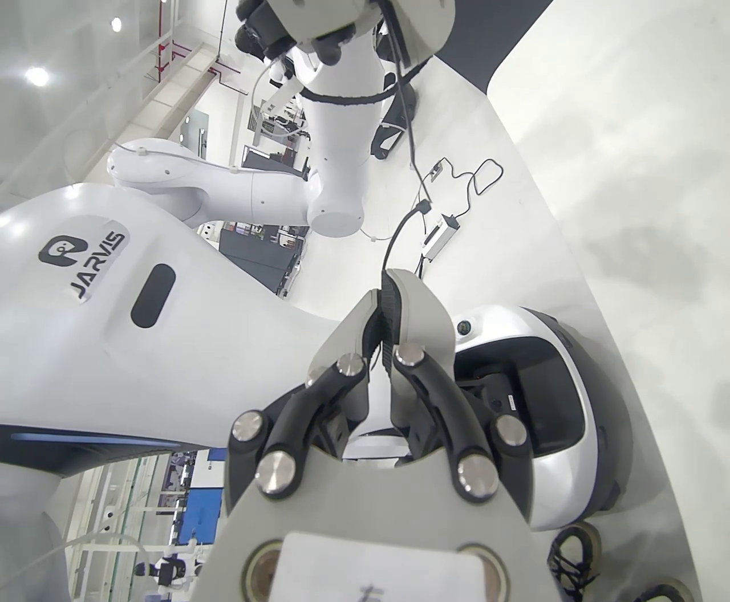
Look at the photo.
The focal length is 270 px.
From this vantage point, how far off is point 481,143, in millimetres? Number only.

1563

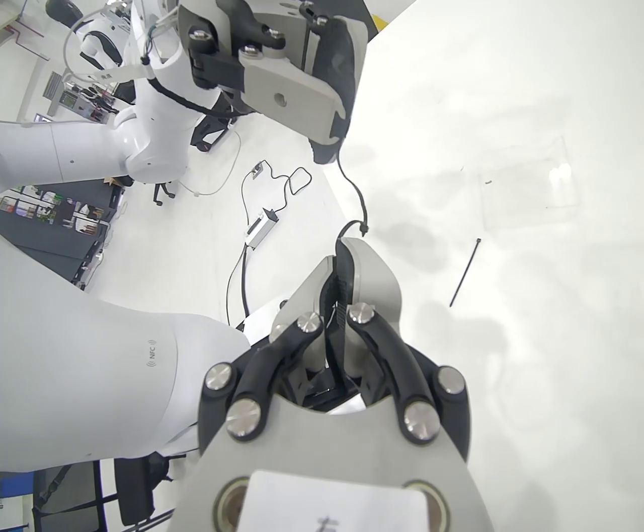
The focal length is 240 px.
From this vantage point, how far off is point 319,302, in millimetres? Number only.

95

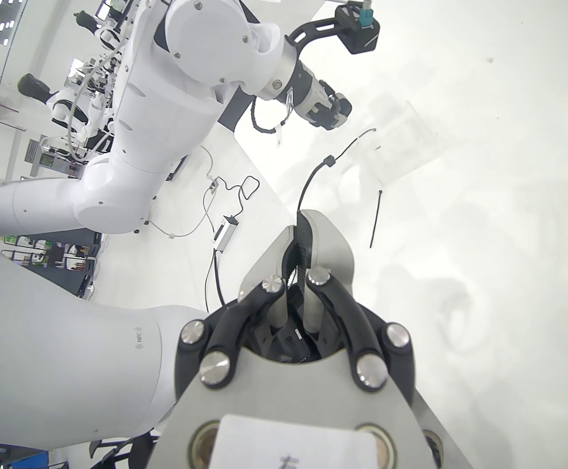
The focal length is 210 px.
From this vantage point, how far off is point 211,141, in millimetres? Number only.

2259

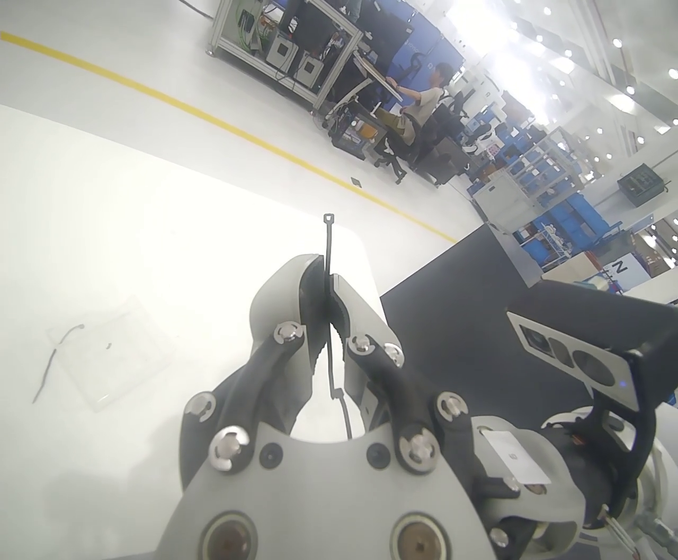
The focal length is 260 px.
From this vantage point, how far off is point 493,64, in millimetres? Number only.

4283

